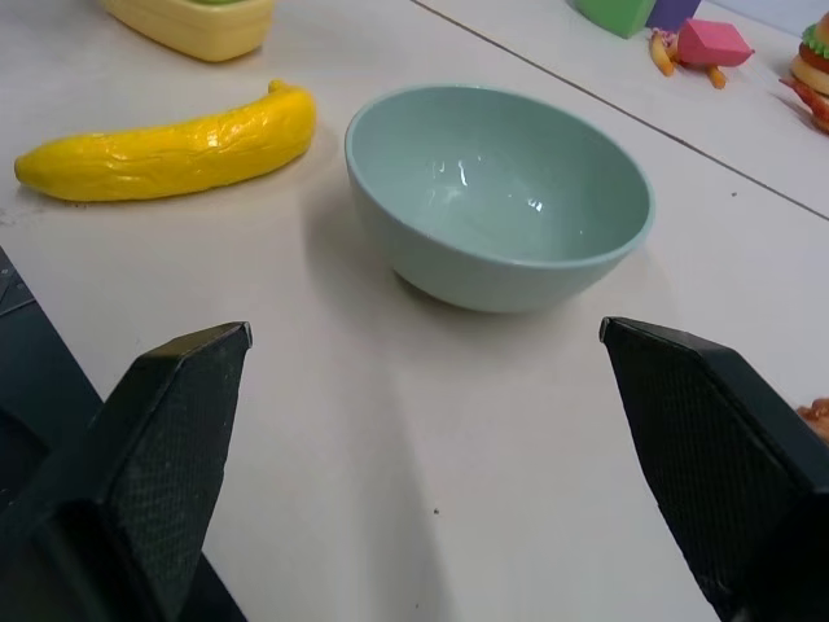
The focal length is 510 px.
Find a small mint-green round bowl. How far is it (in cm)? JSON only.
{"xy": [499, 195], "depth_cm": 26.6}
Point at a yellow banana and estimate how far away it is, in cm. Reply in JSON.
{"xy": [167, 141], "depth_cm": 22.8}
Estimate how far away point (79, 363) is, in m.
0.185
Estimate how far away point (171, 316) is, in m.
0.205
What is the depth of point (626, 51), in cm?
49.7
